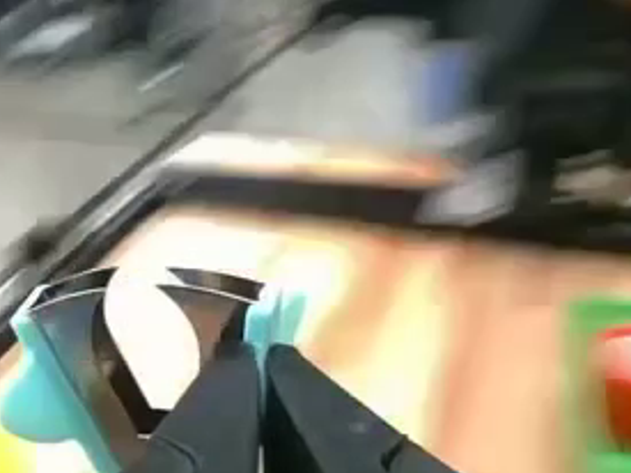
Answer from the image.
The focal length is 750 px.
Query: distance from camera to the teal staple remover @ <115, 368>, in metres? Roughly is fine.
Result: Roughly 0.12 metres
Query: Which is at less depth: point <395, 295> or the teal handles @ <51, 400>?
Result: The teal handles @ <51, 400>
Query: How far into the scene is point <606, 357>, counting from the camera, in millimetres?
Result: Roughly 506 millimetres
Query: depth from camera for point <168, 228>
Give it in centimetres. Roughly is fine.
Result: Roughly 76 centimetres
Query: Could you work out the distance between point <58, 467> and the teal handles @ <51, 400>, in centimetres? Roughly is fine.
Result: Roughly 41 centimetres
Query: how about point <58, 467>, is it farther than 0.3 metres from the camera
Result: Yep
